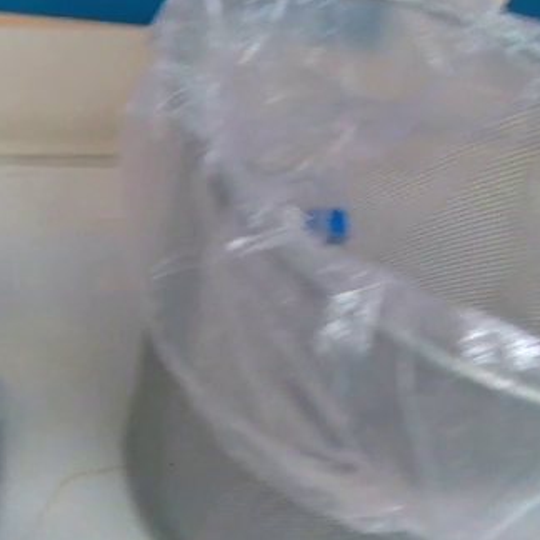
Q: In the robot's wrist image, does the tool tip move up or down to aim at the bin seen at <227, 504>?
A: Down
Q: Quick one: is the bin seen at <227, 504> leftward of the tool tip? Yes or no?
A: Yes
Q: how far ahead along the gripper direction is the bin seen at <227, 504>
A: About 6.9 in
